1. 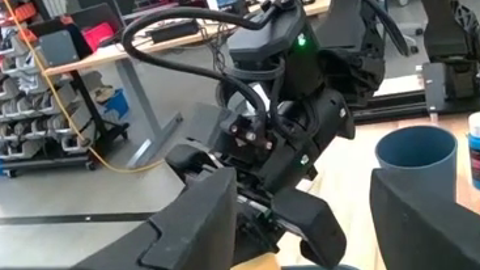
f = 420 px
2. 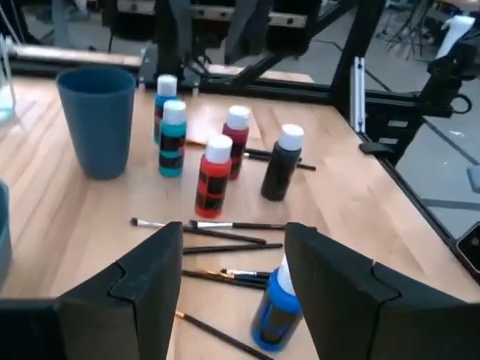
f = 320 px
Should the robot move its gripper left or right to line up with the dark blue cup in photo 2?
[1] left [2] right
1
